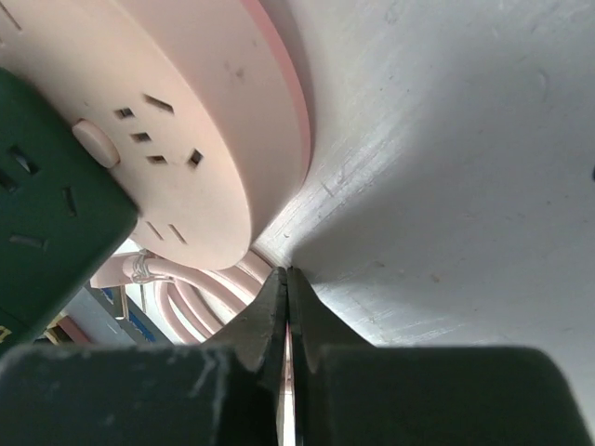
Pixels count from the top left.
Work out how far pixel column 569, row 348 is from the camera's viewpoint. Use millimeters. Depth: 91 millimeters.
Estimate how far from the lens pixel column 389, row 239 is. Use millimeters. 107 millimeters.
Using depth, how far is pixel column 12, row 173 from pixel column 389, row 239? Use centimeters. Around 9.2 centimeters, point to point.
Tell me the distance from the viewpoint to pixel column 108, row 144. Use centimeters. It's 9.7 centimeters away.
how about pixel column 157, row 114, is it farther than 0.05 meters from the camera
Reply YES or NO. YES
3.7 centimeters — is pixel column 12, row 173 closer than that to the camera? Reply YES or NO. NO
